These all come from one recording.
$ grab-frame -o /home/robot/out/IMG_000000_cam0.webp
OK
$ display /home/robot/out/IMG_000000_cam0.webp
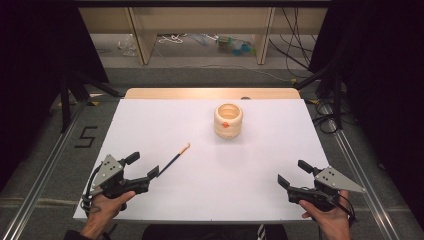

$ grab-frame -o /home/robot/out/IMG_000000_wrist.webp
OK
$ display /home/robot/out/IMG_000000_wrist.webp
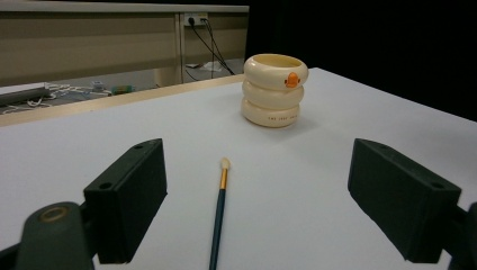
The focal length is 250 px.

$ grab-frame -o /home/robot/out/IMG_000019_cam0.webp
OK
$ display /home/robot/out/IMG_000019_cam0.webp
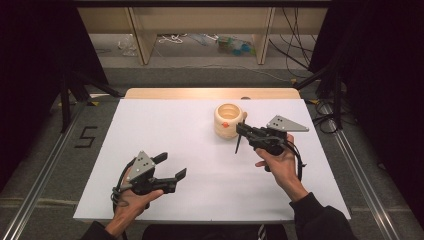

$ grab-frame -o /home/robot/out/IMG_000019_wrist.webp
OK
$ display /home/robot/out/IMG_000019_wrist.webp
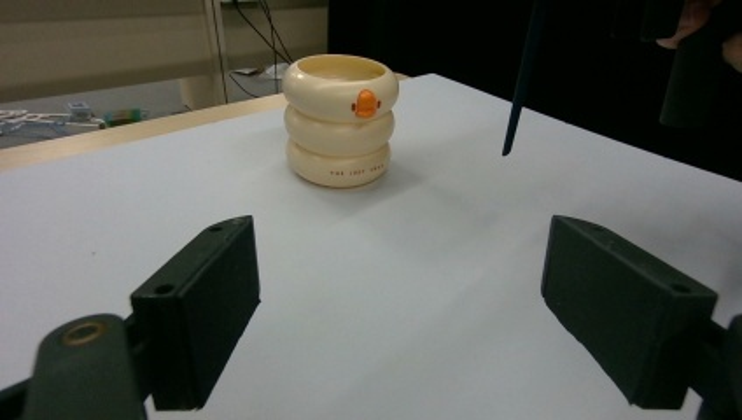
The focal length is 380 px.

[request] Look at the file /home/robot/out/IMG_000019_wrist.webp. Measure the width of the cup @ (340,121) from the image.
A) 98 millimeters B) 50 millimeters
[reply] A
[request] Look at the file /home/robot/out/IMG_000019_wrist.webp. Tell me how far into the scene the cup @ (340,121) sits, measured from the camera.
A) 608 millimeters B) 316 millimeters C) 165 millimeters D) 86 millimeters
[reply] B
